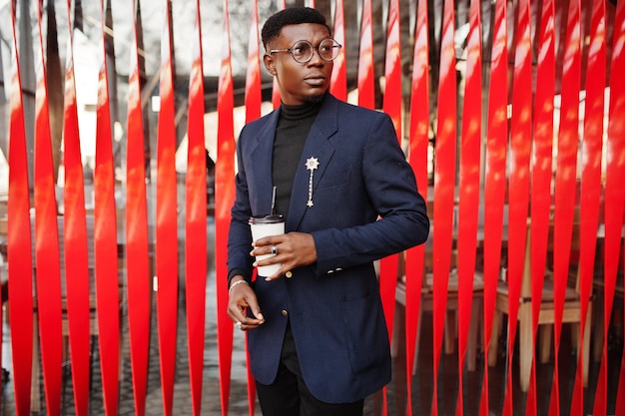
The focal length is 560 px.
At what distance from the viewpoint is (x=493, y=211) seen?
2561 mm

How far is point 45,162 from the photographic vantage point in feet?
7.86

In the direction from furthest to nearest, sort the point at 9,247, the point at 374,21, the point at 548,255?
the point at 548,255
the point at 374,21
the point at 9,247

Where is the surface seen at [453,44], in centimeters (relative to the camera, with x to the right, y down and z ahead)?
(63, -73, 249)

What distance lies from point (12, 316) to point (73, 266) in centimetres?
34

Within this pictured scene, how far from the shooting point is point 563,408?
3402mm

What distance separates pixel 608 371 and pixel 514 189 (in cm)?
218

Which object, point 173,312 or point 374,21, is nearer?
point 173,312

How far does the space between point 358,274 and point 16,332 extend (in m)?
1.69

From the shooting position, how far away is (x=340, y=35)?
244cm

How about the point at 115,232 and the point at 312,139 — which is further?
the point at 115,232

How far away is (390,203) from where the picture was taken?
147 cm

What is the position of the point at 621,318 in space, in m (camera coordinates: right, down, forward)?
(2.42, 0.87, 4.38)

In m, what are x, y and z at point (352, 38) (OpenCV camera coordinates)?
(0.23, -0.98, 3.23)

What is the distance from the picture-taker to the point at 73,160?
241cm

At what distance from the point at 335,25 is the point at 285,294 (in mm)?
1364

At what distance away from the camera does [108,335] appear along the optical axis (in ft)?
8.07

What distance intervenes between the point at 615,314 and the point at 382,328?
366 centimetres

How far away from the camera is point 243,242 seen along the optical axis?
5.81 ft

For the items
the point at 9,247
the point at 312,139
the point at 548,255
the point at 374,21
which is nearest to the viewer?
the point at 312,139

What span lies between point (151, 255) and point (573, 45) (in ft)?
10.5

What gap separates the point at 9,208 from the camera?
2.38m

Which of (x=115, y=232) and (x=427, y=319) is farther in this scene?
(x=427, y=319)
